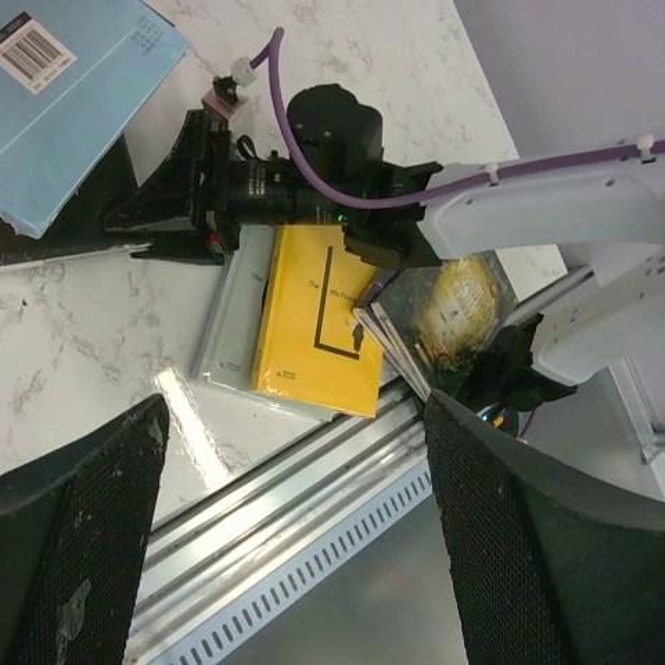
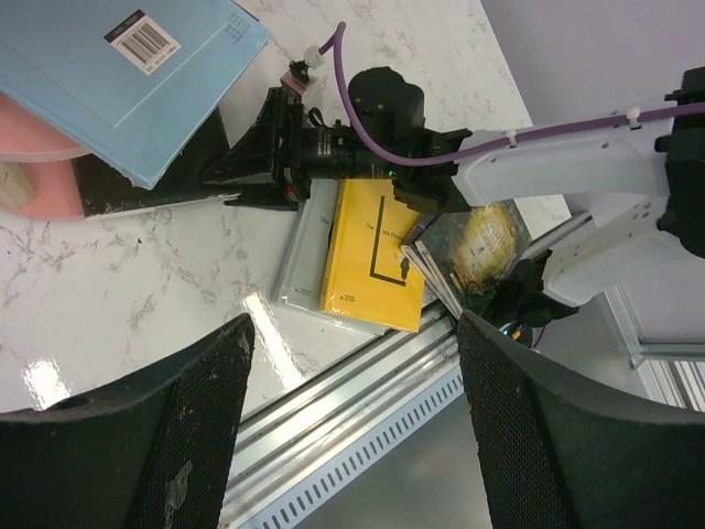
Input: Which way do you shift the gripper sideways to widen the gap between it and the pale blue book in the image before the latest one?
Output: right
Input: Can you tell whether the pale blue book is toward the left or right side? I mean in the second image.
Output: left
